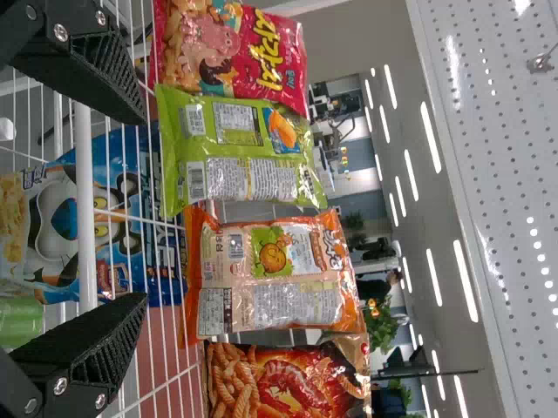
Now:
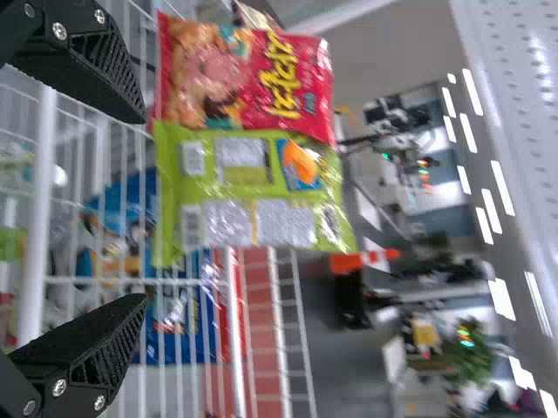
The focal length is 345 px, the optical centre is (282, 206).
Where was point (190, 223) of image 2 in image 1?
[195, 178]
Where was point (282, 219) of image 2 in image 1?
[270, 177]
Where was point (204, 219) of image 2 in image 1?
[207, 175]
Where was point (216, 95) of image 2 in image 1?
[212, 62]
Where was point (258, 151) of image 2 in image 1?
[249, 117]
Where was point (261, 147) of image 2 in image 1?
[251, 113]
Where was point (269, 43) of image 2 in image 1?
[257, 20]
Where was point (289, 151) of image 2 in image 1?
[273, 118]
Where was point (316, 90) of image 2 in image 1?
[295, 67]
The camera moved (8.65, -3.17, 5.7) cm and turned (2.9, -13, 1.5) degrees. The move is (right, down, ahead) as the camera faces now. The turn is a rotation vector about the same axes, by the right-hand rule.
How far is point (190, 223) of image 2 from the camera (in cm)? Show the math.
Same point in image 1: (195, 178)
Lens distortion: small
Corrected for the turn = (195, 178) rotated by (-2.9, 13, -1.5) degrees = (275, 197)
Shift in x = 275 − 190 = 85 px
Pixels from centre = 275 − 282 = -7 px
Depth = (focal length × move right − pixels from centre × move ahead) / shift = (345 × 8.65 − (-7) × 5.7) / 85 = (2984.25 − (-39.9)) / 85 = 3024.15 / 85 = 35.6 cm
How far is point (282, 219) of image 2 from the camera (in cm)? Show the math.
Same point in image 1: (270, 177)
Lens distortion: small
Corrected for the turn = (270, 177) rotated by (-2.9, 13, -1.5) degrees = (348, 194)
Shift in x = 348 − 282 = 66 px
Pixels from centre = 348 − 282 = 66 px
Depth = (focal length × move right − pixels from centre × move ahead) / shift = (345 × 8.65 − 66 × 5.7) / 66 = (2984.25 − 376.2) / 66 = 2608.05 / 66 = 39.5 cm
